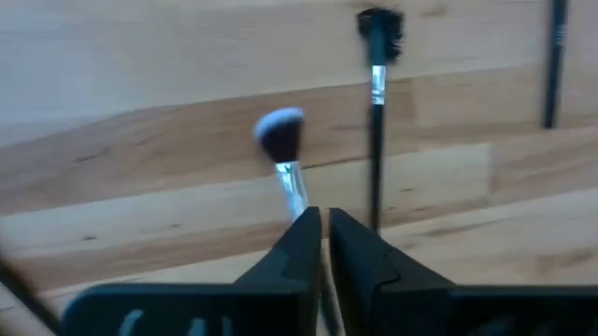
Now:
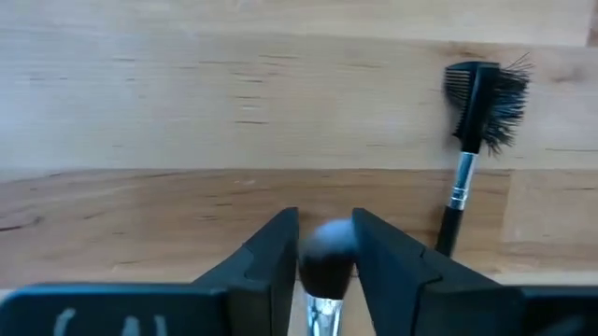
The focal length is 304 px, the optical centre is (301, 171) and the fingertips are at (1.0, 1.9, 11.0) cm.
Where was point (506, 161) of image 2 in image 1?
[406, 72]
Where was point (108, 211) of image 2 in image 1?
[152, 137]
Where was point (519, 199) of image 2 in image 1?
[420, 97]
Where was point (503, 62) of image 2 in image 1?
[388, 5]
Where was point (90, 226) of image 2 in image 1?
[140, 150]
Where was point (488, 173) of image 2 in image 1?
[395, 81]
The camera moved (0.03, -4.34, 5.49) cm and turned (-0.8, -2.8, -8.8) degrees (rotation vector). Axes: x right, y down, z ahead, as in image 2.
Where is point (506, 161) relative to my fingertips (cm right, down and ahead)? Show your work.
Match in image 1: (406, 72)
Lens distortion: small
Without the rotation = (406, 72) rotated by (0.8, 2.8, 8.8) degrees = (438, 84)
Shift in y = 84 - 161 = -77 px
Pixels from centre = 84 - 171 = -87 px
Depth = (focal length × move down - pixels from centre × move ahead) / shift = (304 × (-4.34) - (-87) × 5.49) / (-77) = (-1319.36 - (-477.63)) / (-77) = -841.73 / (-77) = 10.9 cm
Right of the camera ≈ 7.5 cm
Down from the camera ≈ -0.3 cm
Offset = (right, down, depth) - fingertips = (7.5, -0.3, 10.9) - (1.0, 1.9, 11.0) = (6.5, -2.2, -0.1) cm
Would closing now pinch that exact spot? no
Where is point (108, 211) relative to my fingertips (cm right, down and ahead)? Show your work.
Match in image 1: (152, 137)
Lens distortion: small
Without the rotation = (152, 137) rotated by (0.8, 2.8, 8.8) degrees = (177, 113)
Shift in y = 113 - 211 = -98 px
Pixels from centre = 113 - 171 = -58 px
Depth = (focal length × move down - pixels from centre × move ahead) / shift = (304 × (-4.34) - (-58) × 5.49) / (-98) = (-1319.36 - (-318.42)) / (-98) = -1000.94 / (-98) = 10.2 cm
Right of the camera = (x - centre x) × depth / focal length = (108 - 301) × 10.2 / 304 = -6.5 cm
Down from the camera = (y - centre y) × depth / focal length = (211 - 171) × 10.2 / 304 = 1.3 cm
Offset = (right, down, depth) - fingertips = (-6.5, 1.3, 10.2) - (1.0, 1.9, 11.0) = (-7.5, -0.6, -0.8) cm
Would closing now pinch that exact spot? no
